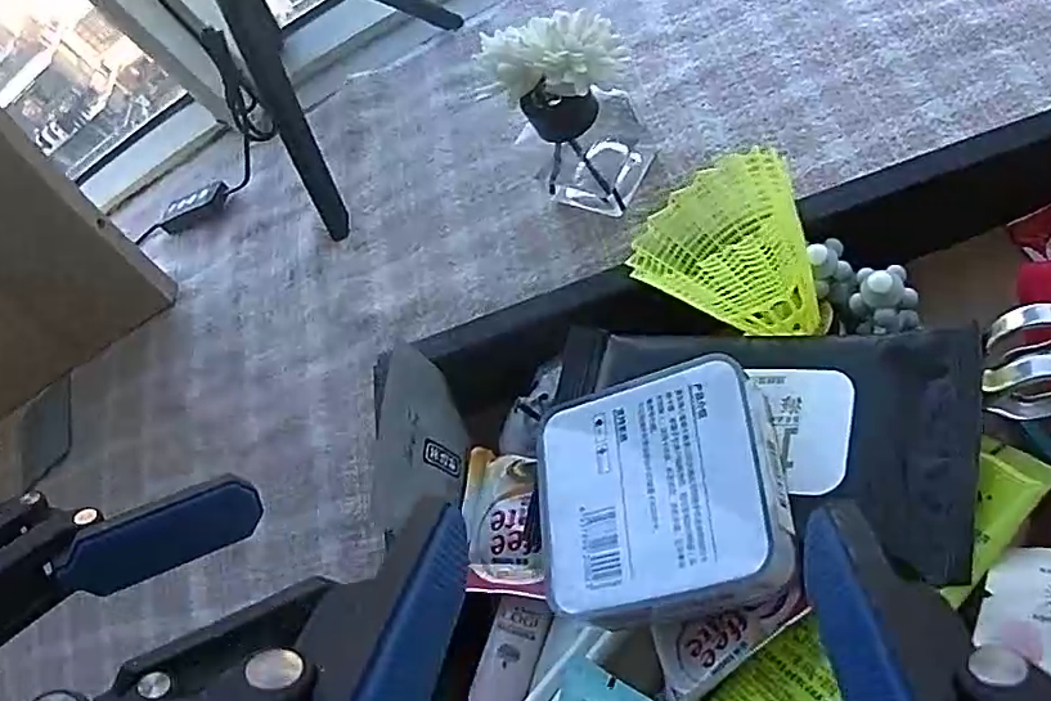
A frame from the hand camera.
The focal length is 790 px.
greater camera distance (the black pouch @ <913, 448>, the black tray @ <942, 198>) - the black tray
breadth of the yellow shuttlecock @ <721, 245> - 55 millimeters
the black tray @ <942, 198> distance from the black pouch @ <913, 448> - 101 millimeters
